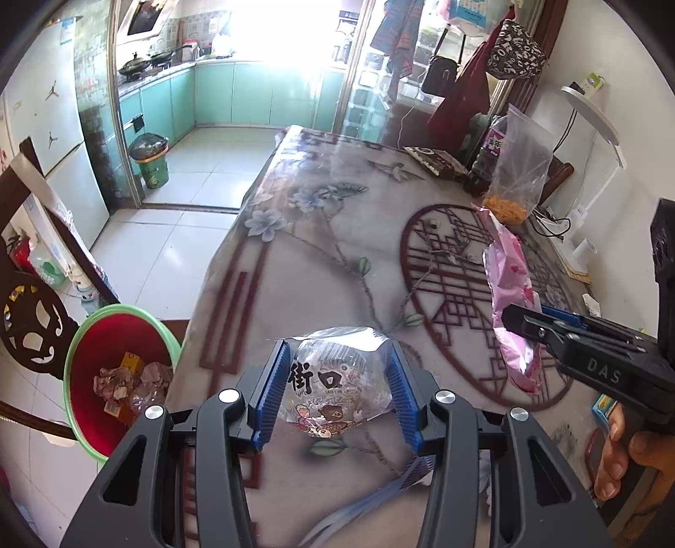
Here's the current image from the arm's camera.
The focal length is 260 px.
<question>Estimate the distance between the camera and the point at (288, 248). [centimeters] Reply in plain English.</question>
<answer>Around 33.0 centimeters.</answer>
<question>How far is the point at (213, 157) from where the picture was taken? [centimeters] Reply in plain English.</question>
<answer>Roughly 173.9 centimeters from the viewpoint.</answer>
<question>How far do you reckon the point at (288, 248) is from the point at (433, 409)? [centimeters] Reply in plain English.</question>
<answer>That's roughly 28.7 centimeters.</answer>
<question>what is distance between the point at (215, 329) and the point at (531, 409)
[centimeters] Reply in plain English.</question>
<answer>About 41.5 centimeters.</answer>
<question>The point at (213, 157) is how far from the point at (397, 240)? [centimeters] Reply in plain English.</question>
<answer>It comes to 198.7 centimeters.</answer>
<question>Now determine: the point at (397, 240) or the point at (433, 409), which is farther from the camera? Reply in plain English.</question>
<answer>I think the point at (397, 240).</answer>
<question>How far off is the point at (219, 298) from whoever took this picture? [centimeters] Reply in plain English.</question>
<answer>26.8 centimeters.</answer>
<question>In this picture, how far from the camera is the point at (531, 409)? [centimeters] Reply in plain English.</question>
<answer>Around 25.2 centimeters.</answer>
